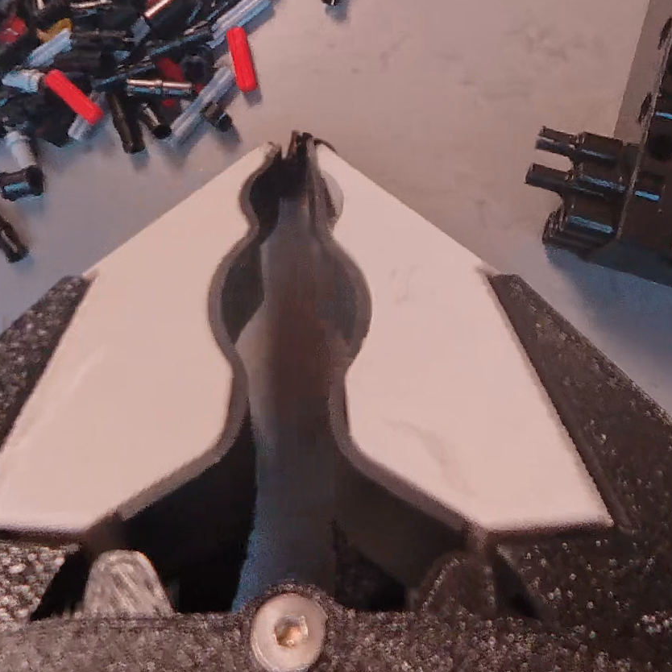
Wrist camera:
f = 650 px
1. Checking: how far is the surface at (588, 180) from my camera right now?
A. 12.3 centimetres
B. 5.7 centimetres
A. 12.3 centimetres
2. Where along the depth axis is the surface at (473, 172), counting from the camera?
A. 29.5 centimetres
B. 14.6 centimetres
B. 14.6 centimetres
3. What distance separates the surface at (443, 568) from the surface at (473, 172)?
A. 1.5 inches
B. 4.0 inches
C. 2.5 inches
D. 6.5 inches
B. 4.0 inches
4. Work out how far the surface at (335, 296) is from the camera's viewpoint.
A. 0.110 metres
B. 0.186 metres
A. 0.110 metres
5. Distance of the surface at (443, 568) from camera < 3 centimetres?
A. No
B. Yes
A. No
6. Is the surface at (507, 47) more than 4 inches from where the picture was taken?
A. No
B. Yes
B. Yes
